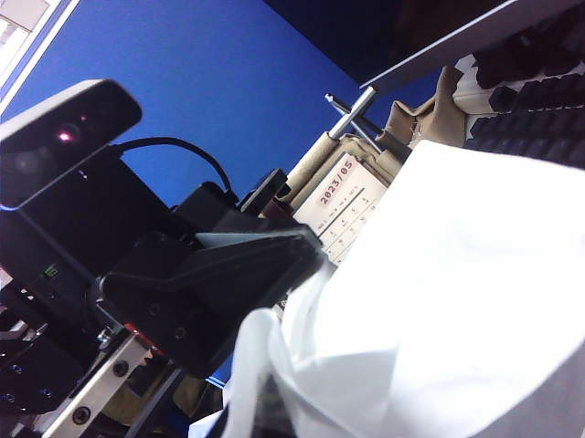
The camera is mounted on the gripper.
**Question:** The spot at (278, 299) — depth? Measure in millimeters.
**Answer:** 158mm

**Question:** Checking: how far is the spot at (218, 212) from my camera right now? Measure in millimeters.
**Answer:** 190mm

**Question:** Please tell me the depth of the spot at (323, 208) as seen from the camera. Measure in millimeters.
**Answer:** 329mm

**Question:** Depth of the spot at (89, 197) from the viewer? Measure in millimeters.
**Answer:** 178mm

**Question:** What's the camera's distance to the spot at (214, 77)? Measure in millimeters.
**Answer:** 524mm

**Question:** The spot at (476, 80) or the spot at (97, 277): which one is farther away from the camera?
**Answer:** the spot at (476, 80)

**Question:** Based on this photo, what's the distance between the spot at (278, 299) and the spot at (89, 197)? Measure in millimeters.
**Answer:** 93mm

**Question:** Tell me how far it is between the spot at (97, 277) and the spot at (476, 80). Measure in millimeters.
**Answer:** 386mm

